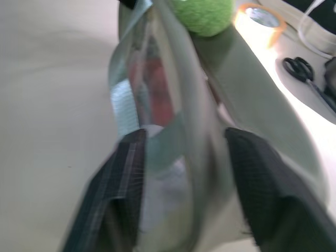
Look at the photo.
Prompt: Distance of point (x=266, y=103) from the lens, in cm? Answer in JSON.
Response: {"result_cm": 13}

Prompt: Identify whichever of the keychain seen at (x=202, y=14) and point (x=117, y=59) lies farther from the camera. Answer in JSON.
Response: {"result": "point (x=117, y=59)"}

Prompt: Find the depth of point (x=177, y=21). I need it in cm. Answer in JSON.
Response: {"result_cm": 13}

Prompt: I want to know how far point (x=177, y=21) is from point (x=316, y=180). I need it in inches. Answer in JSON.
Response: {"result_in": 5}

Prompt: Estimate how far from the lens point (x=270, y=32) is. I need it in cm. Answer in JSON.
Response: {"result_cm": 39}

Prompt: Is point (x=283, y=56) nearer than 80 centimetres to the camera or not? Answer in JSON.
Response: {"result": true}

